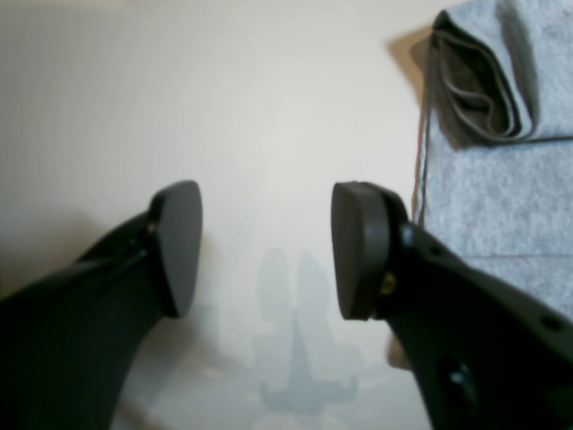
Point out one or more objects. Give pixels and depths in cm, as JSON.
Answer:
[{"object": "layered hem", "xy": [483, 95], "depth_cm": 20.2}]

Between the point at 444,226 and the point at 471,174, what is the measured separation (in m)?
0.04

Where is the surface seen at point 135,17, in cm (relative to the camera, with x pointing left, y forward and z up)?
(12.5, 26.4, 16.4)

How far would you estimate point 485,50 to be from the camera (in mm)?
197

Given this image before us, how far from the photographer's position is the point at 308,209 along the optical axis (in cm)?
22.8

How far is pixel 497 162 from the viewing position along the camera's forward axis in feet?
0.67

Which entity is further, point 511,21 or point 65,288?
point 511,21

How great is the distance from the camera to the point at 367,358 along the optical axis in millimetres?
216

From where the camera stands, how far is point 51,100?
28.0 cm

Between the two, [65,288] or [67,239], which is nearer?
[65,288]

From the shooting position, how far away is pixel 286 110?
0.23m

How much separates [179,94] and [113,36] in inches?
3.35

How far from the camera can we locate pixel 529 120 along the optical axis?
195mm

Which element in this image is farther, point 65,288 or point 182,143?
point 182,143

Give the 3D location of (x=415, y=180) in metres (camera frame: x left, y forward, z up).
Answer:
(-0.082, 0.212, 0.022)

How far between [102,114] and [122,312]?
251mm

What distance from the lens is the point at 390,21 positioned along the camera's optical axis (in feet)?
0.71

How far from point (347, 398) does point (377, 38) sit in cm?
24.2
